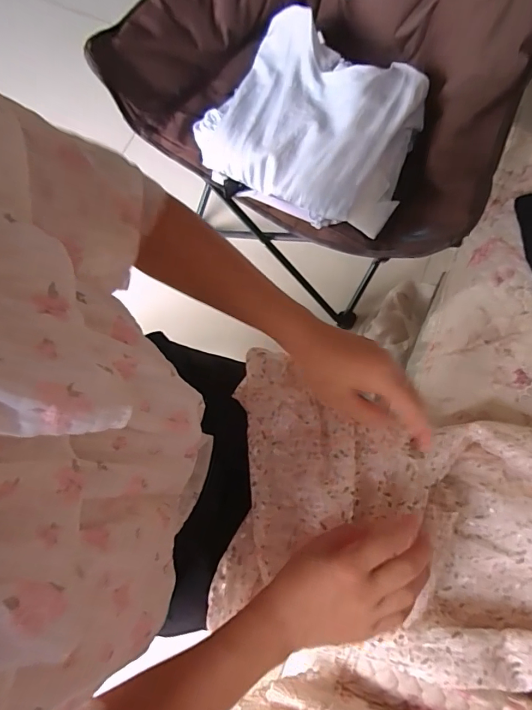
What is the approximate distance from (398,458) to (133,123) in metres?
0.588

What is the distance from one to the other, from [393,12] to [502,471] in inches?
27.08

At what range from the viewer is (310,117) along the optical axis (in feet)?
1.954

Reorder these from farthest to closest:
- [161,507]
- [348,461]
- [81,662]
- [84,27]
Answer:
[84,27]
[348,461]
[161,507]
[81,662]

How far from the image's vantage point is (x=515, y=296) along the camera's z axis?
0.528m

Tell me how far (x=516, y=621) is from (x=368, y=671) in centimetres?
15.9

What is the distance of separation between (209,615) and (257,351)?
27.0 cm

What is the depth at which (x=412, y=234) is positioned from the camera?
0.569m

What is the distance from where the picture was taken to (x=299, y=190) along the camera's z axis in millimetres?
574

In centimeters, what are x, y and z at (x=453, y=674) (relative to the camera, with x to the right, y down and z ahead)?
(17.1, 29.0, 39.4)

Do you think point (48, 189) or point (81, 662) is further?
point (48, 189)

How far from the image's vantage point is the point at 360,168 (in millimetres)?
562

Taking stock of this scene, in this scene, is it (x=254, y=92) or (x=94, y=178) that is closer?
(x=94, y=178)

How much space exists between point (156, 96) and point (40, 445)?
2.034ft

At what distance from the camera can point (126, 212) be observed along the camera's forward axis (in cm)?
32.9

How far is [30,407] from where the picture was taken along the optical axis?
7.22 inches

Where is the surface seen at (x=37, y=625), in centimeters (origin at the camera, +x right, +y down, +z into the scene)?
(-9.4, 11.2, 18.4)

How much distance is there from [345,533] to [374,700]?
0.755 feet

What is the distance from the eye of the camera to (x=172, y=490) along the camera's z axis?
32.6cm

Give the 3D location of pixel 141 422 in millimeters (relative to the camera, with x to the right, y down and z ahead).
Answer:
(-78, 42, 276)

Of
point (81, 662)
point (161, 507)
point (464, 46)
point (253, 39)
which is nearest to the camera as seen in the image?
point (81, 662)

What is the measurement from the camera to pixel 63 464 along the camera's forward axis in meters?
0.231

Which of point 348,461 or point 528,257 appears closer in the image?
point 348,461
